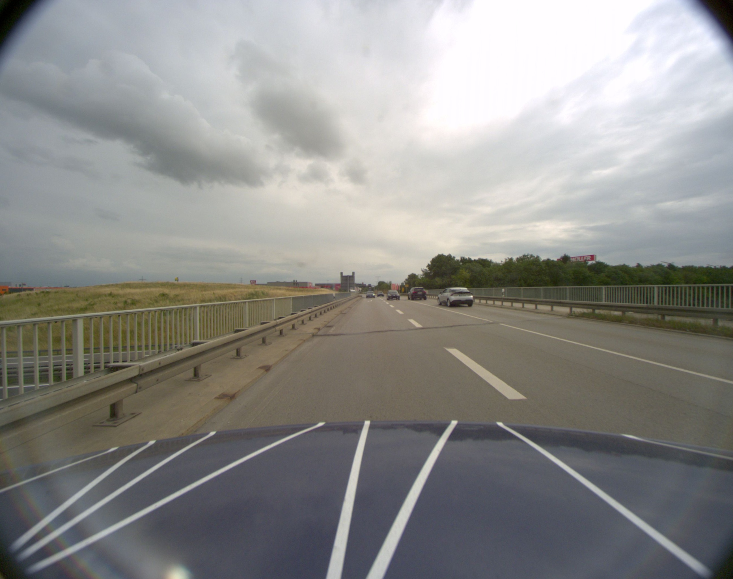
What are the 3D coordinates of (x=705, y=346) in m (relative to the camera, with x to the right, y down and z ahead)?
(8.42, 1.35, 6.43)

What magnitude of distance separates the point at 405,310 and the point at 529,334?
10285mm

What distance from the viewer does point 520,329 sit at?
31.2ft

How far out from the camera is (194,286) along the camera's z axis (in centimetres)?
7463

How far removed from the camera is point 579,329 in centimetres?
923

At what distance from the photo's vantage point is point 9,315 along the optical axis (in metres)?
47.5

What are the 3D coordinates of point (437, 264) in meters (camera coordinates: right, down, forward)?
(21.51, -8.61, 79.19)

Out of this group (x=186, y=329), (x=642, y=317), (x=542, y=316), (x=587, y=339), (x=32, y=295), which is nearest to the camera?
(x=186, y=329)

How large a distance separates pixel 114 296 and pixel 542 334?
3301 inches

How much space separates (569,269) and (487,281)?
2170 centimetres

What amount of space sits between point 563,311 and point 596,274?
88.4 m

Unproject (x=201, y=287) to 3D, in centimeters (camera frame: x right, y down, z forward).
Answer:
(-4800, -148, 7424)

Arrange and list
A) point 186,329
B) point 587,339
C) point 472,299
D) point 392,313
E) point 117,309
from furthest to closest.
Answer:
point 117,309
point 472,299
point 392,313
point 587,339
point 186,329

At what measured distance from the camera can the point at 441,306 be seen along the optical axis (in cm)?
2049

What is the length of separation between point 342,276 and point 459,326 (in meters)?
57.7

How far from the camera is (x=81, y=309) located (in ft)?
173

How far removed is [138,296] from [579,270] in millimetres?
113879

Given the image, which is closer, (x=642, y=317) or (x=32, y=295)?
(x=642, y=317)

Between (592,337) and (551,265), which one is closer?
(592,337)

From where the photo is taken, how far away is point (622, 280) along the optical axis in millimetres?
71608

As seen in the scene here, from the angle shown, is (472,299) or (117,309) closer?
(472,299)

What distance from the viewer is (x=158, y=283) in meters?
77.3

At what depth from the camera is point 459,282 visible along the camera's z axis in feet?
207
